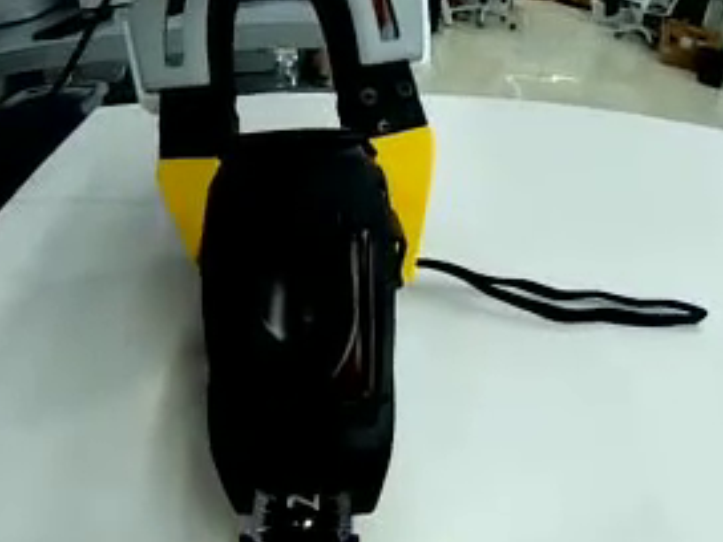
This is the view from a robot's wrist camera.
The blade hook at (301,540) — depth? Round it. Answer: The camera is 11 cm from the blade hook at (301,540).
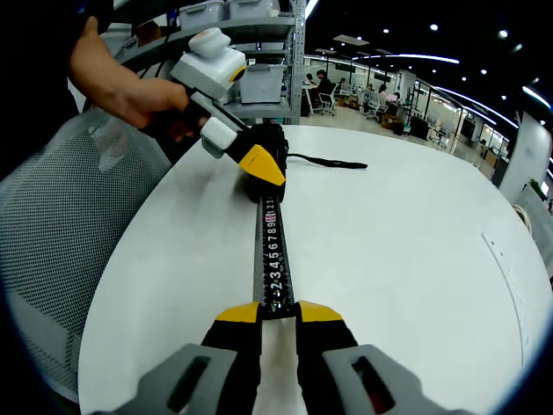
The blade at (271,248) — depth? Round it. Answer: The camera is 16 cm from the blade at (271,248).
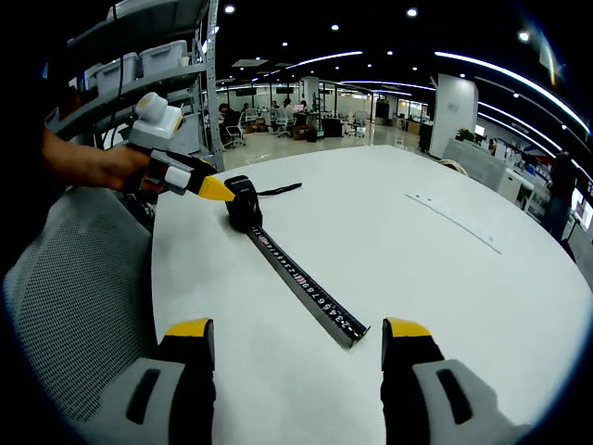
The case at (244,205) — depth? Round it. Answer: The camera is 31 cm from the case at (244,205).
